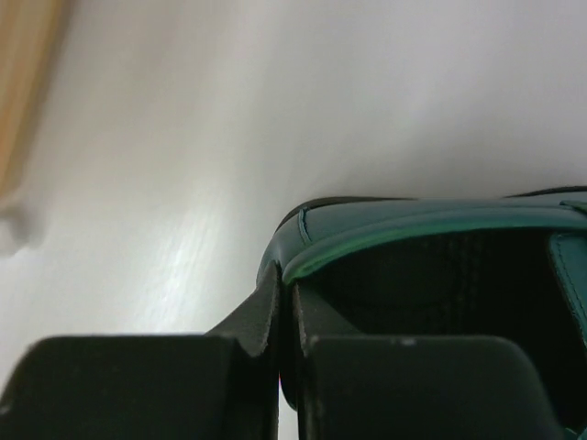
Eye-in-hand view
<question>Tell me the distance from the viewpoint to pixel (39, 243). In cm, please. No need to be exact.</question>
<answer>23 centimetres.</answer>
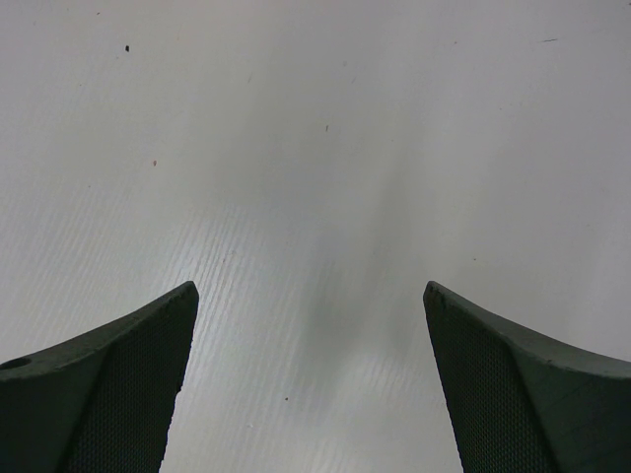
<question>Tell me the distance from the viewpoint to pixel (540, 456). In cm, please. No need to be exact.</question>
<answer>7 centimetres.</answer>
